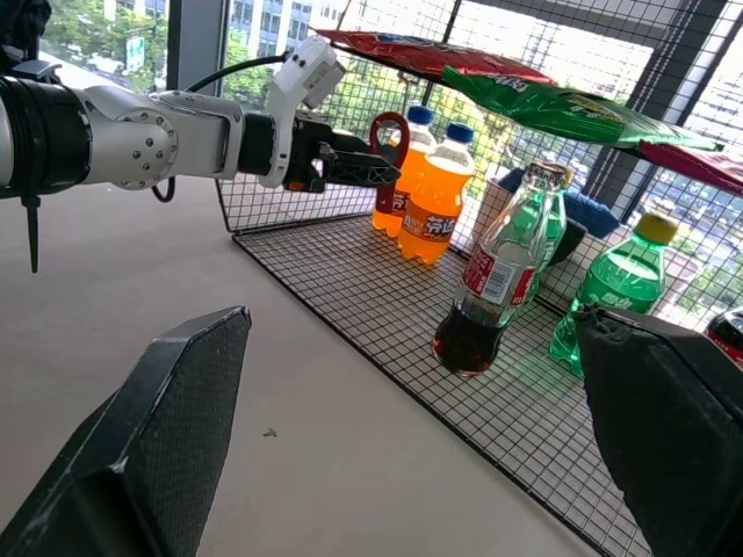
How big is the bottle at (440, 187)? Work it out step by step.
Actual size ~ 14.6 cm
Edges: (418, 256), (461, 125)
Size in the image = sqrt((461 - 418)**2 + (256 - 125)**2) = 138 px
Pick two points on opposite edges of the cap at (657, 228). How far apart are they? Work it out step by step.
Actual size ~ 2.7 cm
Edges: (640, 220), (672, 236)
Size in the image = sqrt((672 - 640)**2 + (236 - 220)**2) = 36 px
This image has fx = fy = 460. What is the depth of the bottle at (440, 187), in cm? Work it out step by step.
Depth = focal length * actual size / size in the image = 460 * 14.6 / 138 = 48.7 cm
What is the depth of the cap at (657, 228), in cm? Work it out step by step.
Depth = focal length * actual size / size in the image = 460 * 2.7 / 36 = 34.5 cm
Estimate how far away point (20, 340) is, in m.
0.291
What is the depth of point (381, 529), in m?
0.243
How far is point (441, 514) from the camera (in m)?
0.260
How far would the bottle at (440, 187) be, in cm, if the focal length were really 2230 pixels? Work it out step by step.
Depth = focal length * actual size / size in the image = 2230 * 14.6 / 138 = 235.9 cm
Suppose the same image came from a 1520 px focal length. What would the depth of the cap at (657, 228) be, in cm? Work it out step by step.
Depth = focal length * actual size / size in the image = 1520 * 2.7 / 36 = 114.0 cm
